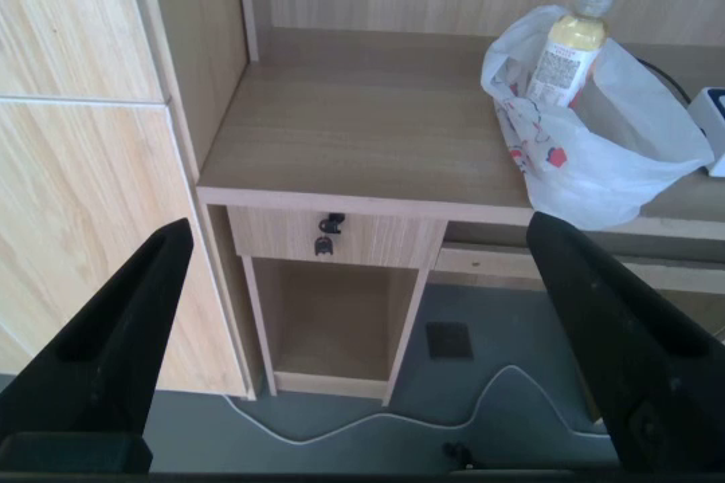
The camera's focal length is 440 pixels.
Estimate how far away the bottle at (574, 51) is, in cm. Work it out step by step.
Real size ≈ 5.8 cm
Edge pixels: (548, 38), (594, 61)
Apparent size = √((594 - 548)² + (61 - 38)²) = 51 px
Distance = focal length × real size / apparent size = 440 × 5.8 / 51 = 50.0 cm
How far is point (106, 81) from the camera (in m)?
0.42
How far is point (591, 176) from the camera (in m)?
0.43
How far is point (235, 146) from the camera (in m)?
0.56
